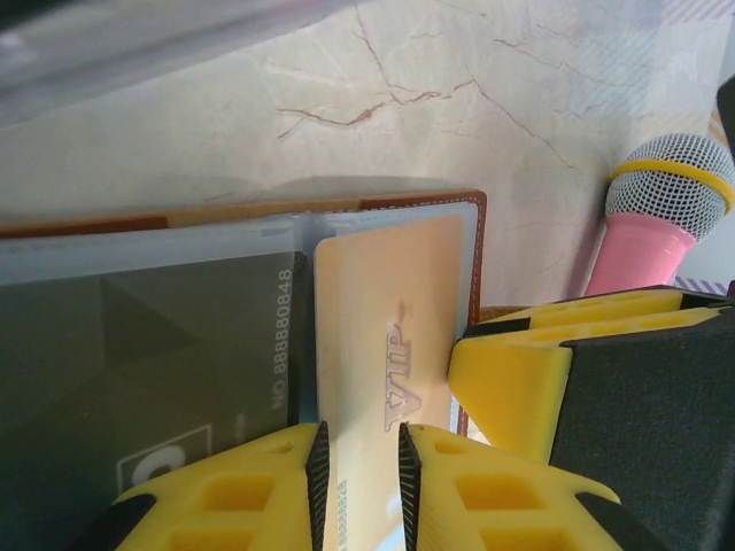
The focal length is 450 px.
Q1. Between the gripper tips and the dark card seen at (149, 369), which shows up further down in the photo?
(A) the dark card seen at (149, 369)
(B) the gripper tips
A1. (B) the gripper tips

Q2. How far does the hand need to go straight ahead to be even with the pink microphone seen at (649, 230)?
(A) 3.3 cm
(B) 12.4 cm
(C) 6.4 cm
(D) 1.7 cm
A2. (B) 12.4 cm

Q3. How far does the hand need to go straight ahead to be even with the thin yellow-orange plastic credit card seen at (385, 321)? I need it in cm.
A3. 2.0 cm

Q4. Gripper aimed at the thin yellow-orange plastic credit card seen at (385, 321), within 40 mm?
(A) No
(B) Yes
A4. (B) Yes

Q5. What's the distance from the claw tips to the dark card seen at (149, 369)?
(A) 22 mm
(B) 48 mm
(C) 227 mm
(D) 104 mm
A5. (B) 48 mm

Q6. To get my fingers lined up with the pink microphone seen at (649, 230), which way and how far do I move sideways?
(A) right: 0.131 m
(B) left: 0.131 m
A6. (A) right: 0.131 m

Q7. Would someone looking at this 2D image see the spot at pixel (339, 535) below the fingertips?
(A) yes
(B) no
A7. (A) yes

